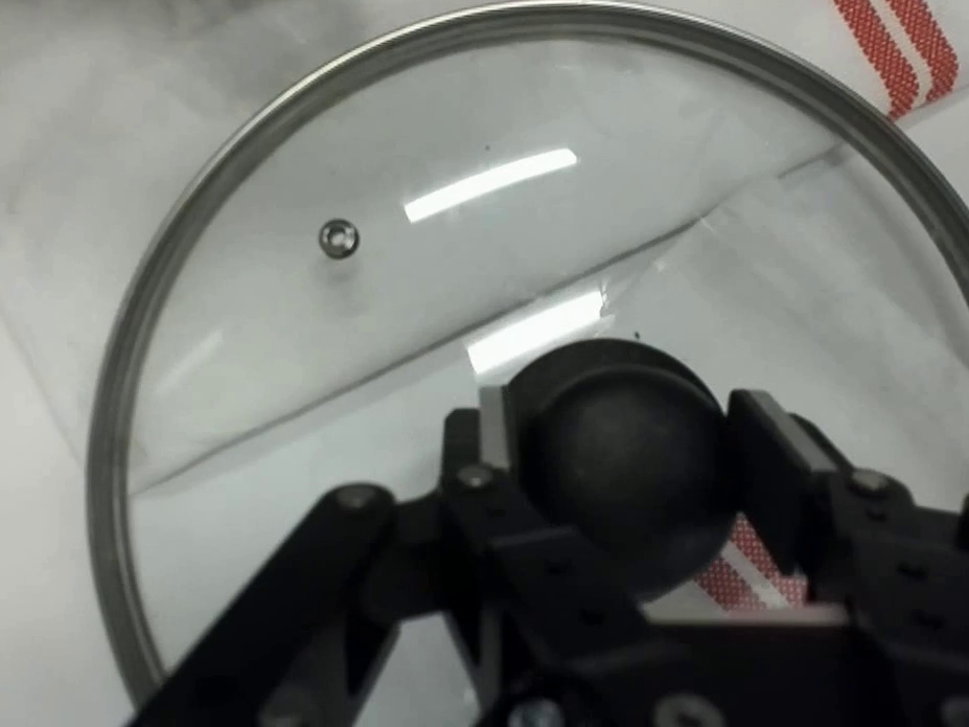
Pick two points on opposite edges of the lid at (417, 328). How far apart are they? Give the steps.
True size ≈ 24.3 cm
Edges: (97, 397), (967, 212)
Size in pixels = √((967 − 97)² + (397 − 212)²) = 889 px
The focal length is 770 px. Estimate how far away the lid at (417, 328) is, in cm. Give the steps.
Distance from the camera = focal length × true size ÷ size in pixels = 770 × 24.3 ÷ 889 = 21.0 cm
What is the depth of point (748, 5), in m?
0.23
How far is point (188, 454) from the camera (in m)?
0.21
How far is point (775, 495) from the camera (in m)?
0.15
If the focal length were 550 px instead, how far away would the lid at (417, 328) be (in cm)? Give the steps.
Distance from the camera = focal length × true size ÷ size in pixels = 550 × 24.3 ÷ 889 = 15.0 cm
